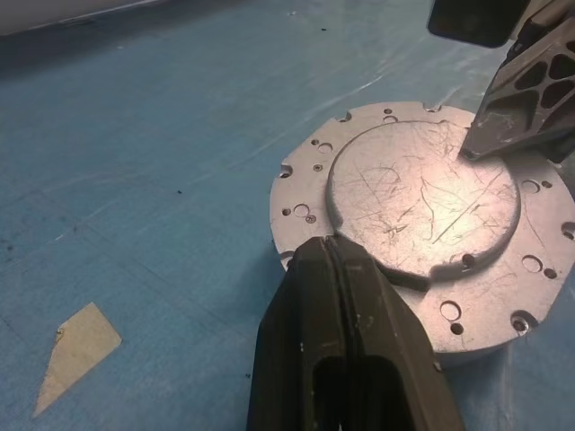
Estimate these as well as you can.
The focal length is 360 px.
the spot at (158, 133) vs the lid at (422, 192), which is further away Between the lid at (422, 192) and the spot at (158, 133), the one that lies farther from the camera is the spot at (158, 133).
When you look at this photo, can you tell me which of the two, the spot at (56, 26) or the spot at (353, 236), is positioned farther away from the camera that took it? Comparing how far the spot at (56, 26) and the spot at (353, 236) are from the camera, the farther is the spot at (56, 26).
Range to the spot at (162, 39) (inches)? The camera is separated from the spot at (162, 39) by 14.5 inches.
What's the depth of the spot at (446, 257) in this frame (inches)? The distance between the lens and the spot at (446, 257) is 3.8 inches.
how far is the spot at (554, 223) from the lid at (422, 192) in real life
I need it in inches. The 3D distance between the lid at (422, 192) and the spot at (554, 223) comes to 1.5 inches.
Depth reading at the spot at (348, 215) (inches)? The spot at (348, 215) appears at a camera distance of 4.3 inches.
